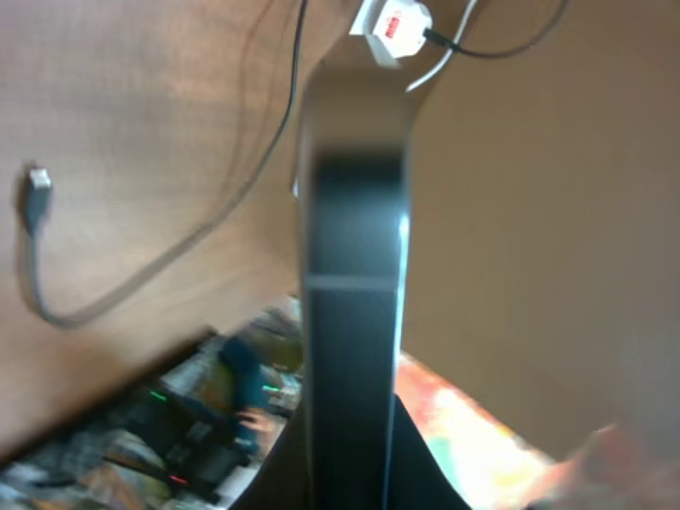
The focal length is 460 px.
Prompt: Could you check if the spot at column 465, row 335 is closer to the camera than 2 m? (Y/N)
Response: Y

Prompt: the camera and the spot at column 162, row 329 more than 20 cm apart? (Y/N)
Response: Y

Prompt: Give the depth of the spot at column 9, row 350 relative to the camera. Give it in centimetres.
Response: 32.2

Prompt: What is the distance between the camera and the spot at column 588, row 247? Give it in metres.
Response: 0.807

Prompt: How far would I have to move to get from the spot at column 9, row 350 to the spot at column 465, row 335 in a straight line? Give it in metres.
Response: 0.788

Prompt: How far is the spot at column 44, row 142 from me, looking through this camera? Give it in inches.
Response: 9.5

